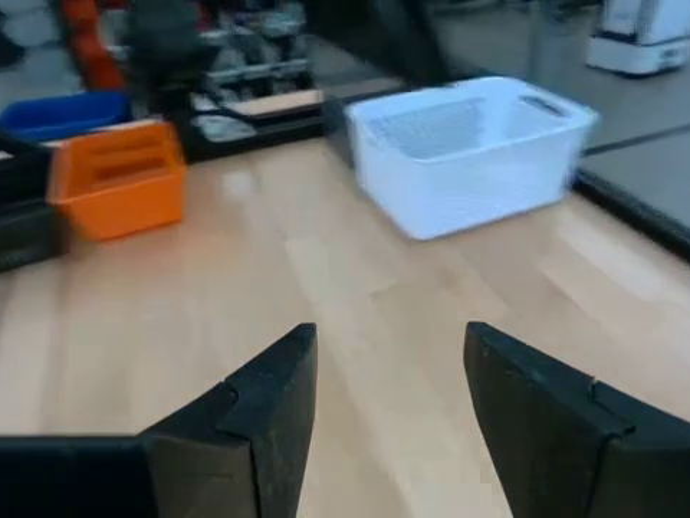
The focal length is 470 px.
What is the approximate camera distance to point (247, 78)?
205.8cm

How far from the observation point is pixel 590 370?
0.995 feet

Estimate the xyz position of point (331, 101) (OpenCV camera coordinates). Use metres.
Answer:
(-0.016, -0.180, 0.531)

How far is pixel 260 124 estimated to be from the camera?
24.38 inches

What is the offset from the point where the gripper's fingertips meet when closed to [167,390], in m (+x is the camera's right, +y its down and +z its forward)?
(-0.130, 0.069, 0.201)

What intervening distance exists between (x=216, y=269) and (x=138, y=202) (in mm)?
107

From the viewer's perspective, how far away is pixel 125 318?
0.37 m

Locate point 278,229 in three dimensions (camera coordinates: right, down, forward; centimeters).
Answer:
(-6.5, -2.9, 45.2)

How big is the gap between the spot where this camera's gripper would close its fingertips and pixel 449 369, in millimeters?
217

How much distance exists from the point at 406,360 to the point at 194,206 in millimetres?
296

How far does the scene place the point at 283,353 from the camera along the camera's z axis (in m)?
0.09

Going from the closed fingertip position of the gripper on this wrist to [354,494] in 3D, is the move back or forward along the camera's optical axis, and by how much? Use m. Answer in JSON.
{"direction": "forward", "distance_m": 0.140}

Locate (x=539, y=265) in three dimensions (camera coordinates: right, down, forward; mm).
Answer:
(164, 5, 390)

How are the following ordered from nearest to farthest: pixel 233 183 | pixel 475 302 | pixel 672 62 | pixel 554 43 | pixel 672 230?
1. pixel 475 302
2. pixel 672 230
3. pixel 233 183
4. pixel 554 43
5. pixel 672 62

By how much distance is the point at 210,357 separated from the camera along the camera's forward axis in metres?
0.33

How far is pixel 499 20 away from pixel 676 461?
506.3 cm

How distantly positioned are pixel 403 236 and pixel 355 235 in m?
0.04

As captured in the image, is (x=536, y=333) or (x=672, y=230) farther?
(x=672, y=230)

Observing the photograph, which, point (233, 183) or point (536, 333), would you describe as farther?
point (233, 183)

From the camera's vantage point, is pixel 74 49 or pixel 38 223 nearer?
pixel 38 223

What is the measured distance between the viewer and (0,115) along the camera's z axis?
202.7 cm

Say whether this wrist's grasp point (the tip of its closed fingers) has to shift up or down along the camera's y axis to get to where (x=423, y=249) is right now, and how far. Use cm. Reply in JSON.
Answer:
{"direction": "up", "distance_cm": 2.7}

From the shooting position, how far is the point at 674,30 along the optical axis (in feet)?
9.79

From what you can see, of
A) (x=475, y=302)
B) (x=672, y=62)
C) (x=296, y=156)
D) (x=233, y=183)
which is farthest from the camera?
(x=672, y=62)

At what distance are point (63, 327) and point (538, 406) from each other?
386mm

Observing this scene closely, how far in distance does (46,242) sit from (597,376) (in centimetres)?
46.2

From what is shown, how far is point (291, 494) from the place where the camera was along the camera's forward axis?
7.9cm
